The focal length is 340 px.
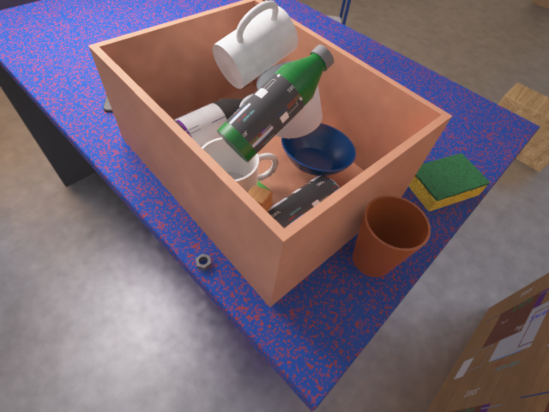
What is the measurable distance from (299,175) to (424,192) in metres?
0.207

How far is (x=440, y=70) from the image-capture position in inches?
77.92

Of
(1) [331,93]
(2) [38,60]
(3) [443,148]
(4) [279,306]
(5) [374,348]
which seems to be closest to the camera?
(4) [279,306]

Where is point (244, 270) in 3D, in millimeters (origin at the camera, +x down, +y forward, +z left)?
(86, 449, 40)

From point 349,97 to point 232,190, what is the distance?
0.997 ft

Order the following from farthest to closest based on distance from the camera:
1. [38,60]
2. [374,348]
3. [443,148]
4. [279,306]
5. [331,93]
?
[374,348]
[38,60]
[443,148]
[331,93]
[279,306]

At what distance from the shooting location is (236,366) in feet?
3.133

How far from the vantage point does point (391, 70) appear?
2.652ft

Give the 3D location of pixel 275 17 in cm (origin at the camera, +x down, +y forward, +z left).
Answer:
(-26.6, 47.8, -0.2)

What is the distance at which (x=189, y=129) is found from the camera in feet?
1.775

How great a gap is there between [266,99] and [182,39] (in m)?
0.245

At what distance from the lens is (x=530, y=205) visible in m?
1.409

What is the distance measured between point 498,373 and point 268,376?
0.556 m

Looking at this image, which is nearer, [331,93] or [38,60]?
[331,93]

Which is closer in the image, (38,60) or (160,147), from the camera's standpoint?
(160,147)

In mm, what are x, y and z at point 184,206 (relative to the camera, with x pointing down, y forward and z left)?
(1, 513, 136)

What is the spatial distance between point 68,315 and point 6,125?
0.950 metres

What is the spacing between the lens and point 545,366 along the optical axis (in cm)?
60.2

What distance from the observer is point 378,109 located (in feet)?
1.674

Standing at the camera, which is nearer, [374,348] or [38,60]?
[38,60]

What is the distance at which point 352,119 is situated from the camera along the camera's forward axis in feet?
1.836

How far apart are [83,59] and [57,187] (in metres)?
0.711

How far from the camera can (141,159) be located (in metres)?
0.576
